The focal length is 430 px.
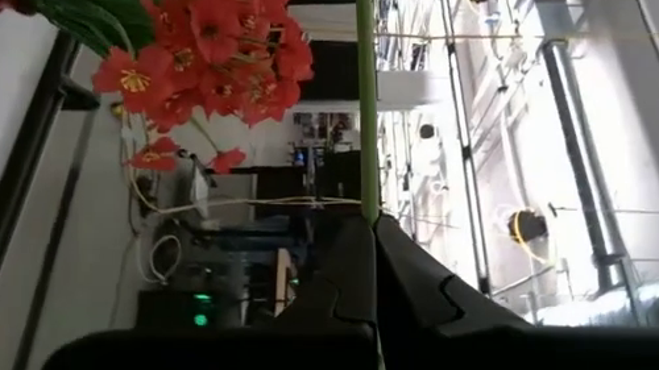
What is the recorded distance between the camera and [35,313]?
5.378 feet

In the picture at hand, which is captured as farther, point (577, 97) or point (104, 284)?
point (577, 97)

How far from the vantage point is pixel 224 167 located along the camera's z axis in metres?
0.335

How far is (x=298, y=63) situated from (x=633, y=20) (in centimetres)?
324.2

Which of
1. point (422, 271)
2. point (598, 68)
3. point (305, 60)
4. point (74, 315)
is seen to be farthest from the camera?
point (598, 68)

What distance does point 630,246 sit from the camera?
2.643 meters

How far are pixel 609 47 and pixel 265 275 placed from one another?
2.766m

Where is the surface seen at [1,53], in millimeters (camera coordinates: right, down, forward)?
(-332, -133, 420)

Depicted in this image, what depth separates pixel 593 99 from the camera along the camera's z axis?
2.957 m

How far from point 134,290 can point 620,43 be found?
11.128 ft

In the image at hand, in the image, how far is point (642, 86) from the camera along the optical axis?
8.446 ft

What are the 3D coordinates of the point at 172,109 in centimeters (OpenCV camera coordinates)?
(-9.9, -4.8, 26.5)

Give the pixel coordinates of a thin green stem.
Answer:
[365, 73]

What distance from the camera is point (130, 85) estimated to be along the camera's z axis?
0.645ft

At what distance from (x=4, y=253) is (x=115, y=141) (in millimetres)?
1980

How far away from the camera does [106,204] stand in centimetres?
211.5

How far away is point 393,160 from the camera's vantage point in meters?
5.359
